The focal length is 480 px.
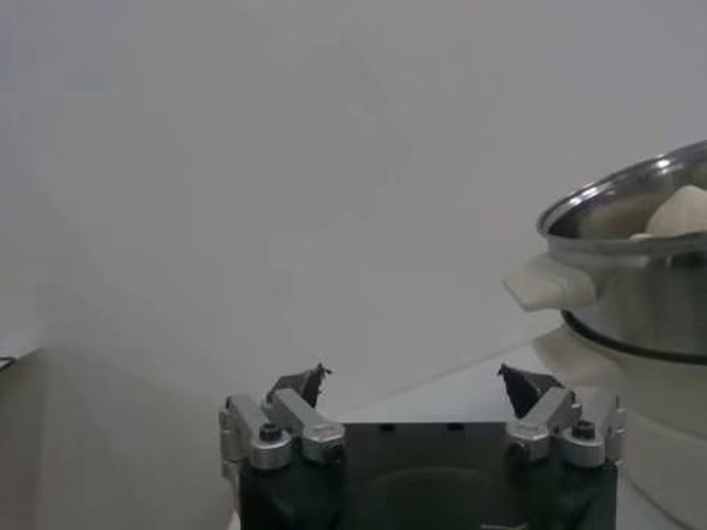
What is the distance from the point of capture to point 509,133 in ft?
2.009

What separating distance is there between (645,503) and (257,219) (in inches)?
20.17

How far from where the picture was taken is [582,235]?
15.34 inches

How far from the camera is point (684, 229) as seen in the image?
0.350 m

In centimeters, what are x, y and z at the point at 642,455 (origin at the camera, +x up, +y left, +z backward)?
(-13.5, -20.5, -31.8)

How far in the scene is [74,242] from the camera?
63.3 cm

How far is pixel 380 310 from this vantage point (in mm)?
657

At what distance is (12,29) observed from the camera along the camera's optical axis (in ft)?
1.917

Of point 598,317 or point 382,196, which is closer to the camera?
point 598,317

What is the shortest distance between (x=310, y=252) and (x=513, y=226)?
0.279 metres

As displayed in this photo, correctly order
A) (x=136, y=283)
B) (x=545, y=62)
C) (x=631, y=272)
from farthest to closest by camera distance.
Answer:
(x=136, y=283) → (x=545, y=62) → (x=631, y=272)

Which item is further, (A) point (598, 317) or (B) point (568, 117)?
(B) point (568, 117)

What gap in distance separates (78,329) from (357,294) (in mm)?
375

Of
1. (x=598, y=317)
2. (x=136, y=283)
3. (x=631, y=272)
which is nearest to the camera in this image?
(x=631, y=272)

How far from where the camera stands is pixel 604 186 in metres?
0.410

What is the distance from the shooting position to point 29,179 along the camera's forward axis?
61.7cm

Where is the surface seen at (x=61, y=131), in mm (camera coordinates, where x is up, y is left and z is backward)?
(164, 359, -607)

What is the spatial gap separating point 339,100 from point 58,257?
0.415 metres

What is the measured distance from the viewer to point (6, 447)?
2.260ft

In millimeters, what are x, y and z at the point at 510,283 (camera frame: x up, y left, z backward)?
(-13, -115, -338)

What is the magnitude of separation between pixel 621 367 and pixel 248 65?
52.9 cm

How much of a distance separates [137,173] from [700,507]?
654 mm
